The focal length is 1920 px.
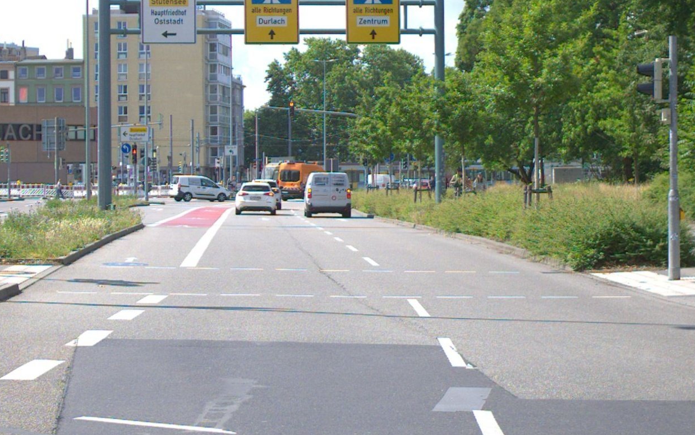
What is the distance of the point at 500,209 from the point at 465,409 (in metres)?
31.9

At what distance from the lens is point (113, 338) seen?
17245 mm

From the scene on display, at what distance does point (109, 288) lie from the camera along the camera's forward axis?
24478mm

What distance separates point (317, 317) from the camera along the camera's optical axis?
2007 cm

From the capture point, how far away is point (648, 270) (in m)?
29.2

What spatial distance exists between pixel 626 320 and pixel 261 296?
201 inches

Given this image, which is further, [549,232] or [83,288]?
[549,232]

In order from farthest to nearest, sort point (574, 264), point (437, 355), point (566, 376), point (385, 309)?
point (574, 264) → point (385, 309) → point (437, 355) → point (566, 376)

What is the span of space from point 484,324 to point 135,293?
5.67 m

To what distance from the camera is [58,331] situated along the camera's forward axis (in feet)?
58.4

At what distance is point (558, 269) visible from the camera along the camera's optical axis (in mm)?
30207

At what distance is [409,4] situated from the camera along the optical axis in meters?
61.5

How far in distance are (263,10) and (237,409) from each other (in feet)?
163

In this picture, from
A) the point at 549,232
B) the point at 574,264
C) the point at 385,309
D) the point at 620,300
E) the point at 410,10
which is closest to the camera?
the point at 385,309

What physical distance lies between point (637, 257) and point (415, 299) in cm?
849

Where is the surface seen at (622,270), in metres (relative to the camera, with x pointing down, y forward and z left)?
(0.80, 29.60, -4.20)

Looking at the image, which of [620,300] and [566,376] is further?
[620,300]

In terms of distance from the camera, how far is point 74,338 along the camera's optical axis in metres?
17.2

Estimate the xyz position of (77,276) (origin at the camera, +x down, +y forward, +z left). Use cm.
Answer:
(82, 2660, 375)

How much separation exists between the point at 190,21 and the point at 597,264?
3196cm

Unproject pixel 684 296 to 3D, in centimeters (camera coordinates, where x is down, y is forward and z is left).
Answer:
(97, 2415, -420)

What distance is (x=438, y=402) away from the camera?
12.7 m

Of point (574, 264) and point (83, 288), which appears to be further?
point (574, 264)
